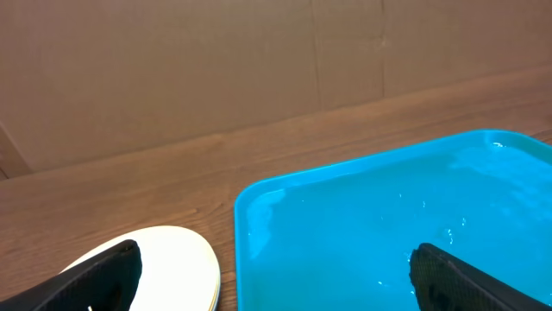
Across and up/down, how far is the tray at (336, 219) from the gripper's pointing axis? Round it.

right 7cm, then down 14cm

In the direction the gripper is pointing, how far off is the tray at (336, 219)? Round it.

about 19cm

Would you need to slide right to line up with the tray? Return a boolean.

true

